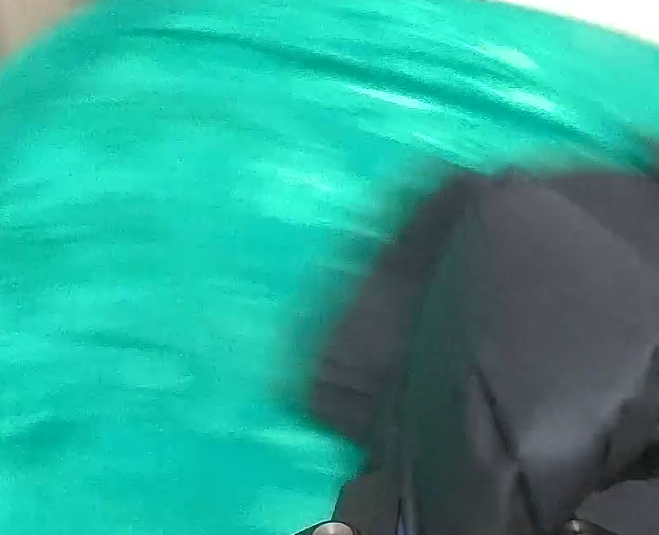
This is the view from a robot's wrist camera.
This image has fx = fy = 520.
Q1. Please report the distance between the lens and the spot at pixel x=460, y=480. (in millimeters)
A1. Roughly 73 mm

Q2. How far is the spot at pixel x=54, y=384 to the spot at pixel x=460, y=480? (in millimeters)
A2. Roughly 291 mm

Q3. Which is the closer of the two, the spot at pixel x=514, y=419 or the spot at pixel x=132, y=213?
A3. The spot at pixel x=514, y=419

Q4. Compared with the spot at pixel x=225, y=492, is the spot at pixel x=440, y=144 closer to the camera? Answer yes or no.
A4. No

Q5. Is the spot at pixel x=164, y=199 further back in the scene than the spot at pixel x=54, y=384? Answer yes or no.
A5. Yes

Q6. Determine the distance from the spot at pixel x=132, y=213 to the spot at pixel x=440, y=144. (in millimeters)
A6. Roughly 276 mm

